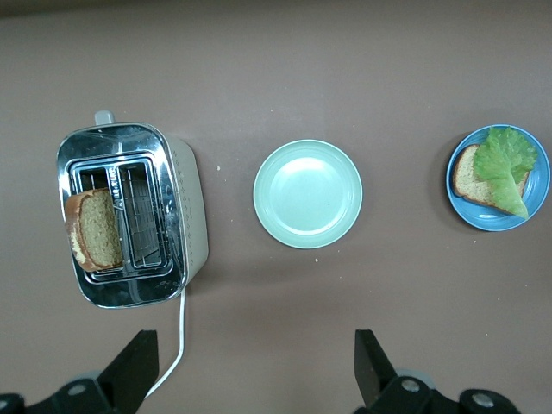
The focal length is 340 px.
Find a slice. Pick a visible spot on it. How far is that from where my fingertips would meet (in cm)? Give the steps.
Where the fingertips would meet: at (257, 337), depth ≈ 16.4 cm
Slice: at (90, 224), depth ≈ 41.7 cm
Ahead = object depth - fingertip depth = 41.7 - 16.4 = 25.3 cm
Right of the fingertips ≈ -22.6 cm
Down from the fingertips ≈ -4.5 cm
Straight-line distance = √(ahead² + right² + down²) = √(25.3² + (-22.6)² + (-4.5)²) = 34.2 cm
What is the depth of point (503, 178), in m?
0.590
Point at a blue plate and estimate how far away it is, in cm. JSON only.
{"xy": [489, 219], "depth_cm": 63.2}
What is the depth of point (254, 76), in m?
0.609
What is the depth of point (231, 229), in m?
0.631
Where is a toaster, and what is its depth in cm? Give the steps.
Location: (147, 167)
Edges: (117, 123), (150, 303)
Size in pixels = √((150 - 117)² + (303 - 123)²) = 183 px
Actual size ≈ 24.3 cm
Depth = focal length × actual size / size in pixels = 340 × 24.3 / 183 = 45.1 cm
